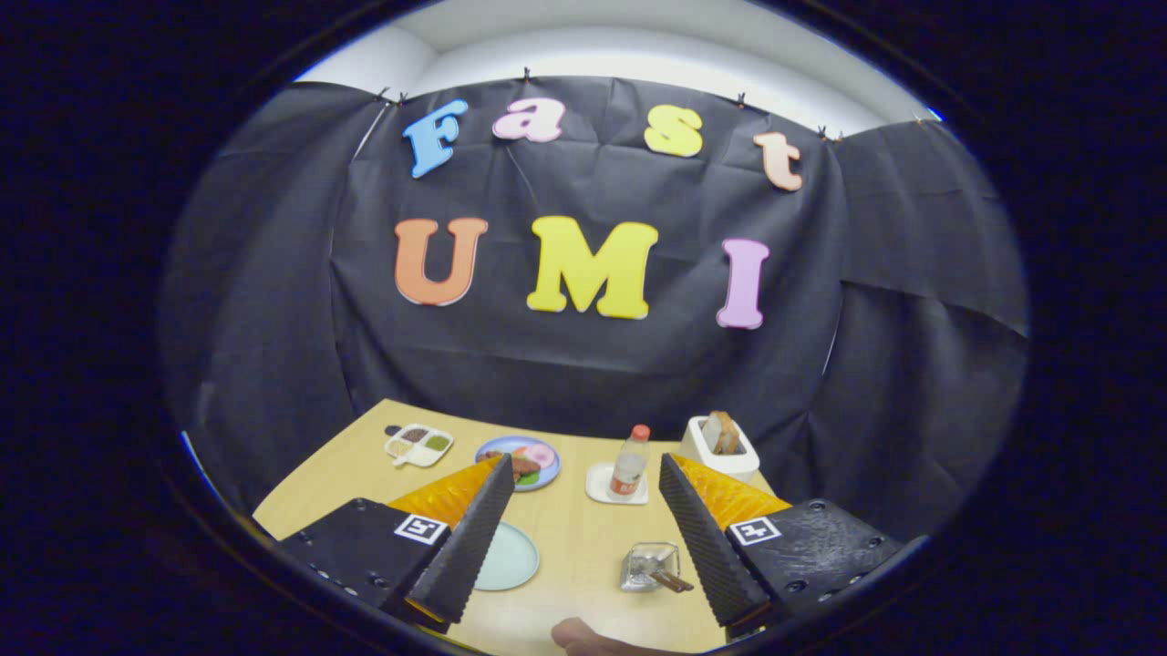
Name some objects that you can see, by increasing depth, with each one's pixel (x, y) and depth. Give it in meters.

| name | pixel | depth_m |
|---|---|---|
| white toaster | [742, 466] | 0.430 |
| bottle with red cap | [631, 462] | 0.483 |
| bread slice | [728, 438] | 0.509 |
| white square tray | [599, 476] | 0.614 |
| orange letter | [777, 153] | 0.701 |
| yellow letter | [673, 130] | 0.711 |
| orange letter | [410, 279] | 0.778 |
| yellow letter | [621, 261] | 0.800 |
| purple letter | [740, 310] | 0.806 |

